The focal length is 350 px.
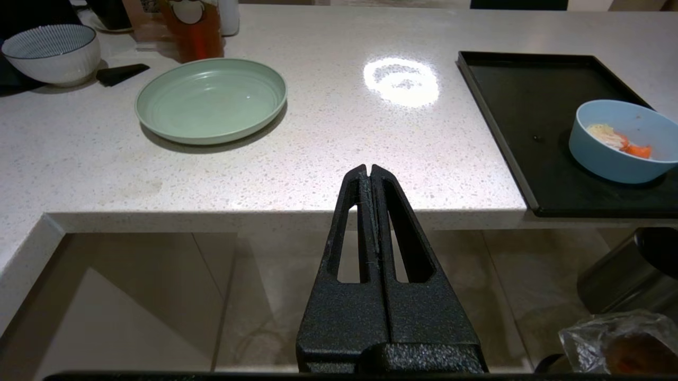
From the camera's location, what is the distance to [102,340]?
19.62 inches

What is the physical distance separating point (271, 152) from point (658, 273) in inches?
45.80

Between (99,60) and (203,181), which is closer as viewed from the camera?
(203,181)

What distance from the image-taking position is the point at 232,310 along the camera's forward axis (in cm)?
119.1

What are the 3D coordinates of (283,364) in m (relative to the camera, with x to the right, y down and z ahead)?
(-0.173, 0.518, 1.069)

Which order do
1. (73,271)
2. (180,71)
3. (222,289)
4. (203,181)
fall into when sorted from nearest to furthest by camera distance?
1. (203,181)
2. (73,271)
3. (180,71)
4. (222,289)

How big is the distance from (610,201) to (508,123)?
16.3cm

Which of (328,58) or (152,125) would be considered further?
(328,58)

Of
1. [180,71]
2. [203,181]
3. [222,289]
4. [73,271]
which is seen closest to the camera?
[203,181]

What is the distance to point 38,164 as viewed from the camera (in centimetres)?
40.9

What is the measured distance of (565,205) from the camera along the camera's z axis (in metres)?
0.38

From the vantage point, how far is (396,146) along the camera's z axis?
0.45 metres

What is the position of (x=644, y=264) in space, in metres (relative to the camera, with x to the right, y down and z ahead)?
(0.885, 0.193, 0.995)

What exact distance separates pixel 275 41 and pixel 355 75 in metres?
0.19

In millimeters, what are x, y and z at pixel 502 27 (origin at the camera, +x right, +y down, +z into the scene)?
(348, -363, 731)

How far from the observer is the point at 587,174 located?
416mm

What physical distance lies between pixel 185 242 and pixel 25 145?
0.39 m

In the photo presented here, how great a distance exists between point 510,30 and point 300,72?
0.47 meters

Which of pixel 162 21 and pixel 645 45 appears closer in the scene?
pixel 162 21

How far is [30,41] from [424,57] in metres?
0.62

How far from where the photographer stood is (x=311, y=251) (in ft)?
4.46

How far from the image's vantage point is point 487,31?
715 millimetres

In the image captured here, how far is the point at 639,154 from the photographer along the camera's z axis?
0.42m
